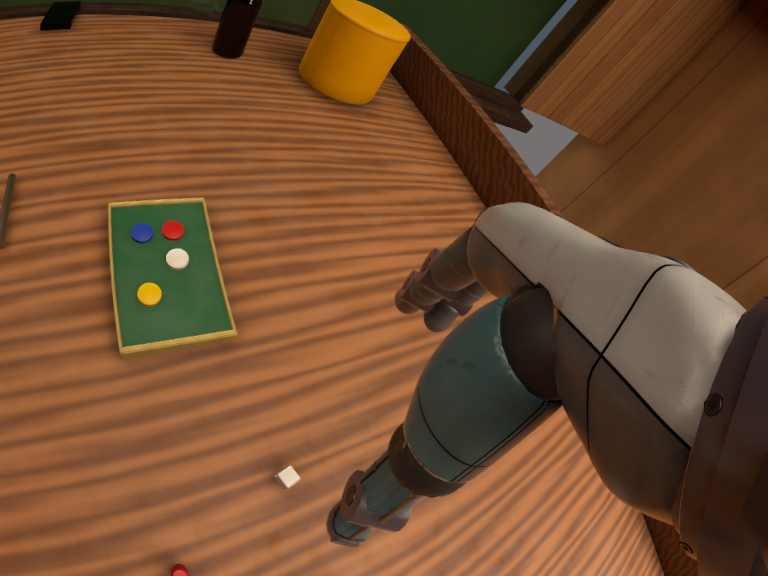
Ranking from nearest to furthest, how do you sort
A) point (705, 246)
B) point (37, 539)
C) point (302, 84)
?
point (37, 539) < point (302, 84) < point (705, 246)

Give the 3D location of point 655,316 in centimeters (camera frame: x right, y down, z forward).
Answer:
(5.3, 0.6, 6.4)

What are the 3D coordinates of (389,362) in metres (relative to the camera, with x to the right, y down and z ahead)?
(0.007, 0.091, 0.481)

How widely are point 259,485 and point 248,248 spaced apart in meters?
0.276

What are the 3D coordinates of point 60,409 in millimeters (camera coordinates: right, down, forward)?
(-295, 111, 265)

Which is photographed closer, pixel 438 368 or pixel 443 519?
pixel 438 368

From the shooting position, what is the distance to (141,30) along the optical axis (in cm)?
59.2

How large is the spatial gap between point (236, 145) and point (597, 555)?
85.5 cm

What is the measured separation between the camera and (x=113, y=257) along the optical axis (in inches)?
13.95

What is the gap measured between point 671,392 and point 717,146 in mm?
2469

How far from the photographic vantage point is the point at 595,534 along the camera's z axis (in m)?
0.484

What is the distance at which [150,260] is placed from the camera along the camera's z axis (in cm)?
37.7

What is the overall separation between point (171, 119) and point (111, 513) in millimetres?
533

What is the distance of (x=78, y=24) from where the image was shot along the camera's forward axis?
514mm

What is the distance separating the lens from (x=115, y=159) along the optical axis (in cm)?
42.6

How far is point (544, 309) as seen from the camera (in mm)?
91

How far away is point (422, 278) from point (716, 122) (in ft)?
7.977

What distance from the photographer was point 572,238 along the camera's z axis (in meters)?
0.098

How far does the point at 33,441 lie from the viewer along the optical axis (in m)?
0.235

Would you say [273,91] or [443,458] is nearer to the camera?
[443,458]

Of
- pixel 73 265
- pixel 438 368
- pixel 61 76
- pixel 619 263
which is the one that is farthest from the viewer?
pixel 61 76

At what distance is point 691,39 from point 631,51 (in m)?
0.545

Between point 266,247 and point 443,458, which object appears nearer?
point 443,458
